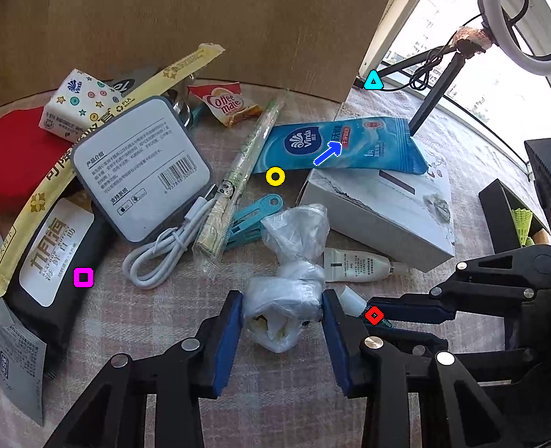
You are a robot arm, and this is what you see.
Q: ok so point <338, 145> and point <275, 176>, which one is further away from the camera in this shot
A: point <275, 176>
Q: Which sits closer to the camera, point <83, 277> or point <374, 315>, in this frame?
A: point <83, 277>
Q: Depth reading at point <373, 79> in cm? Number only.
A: 34.0
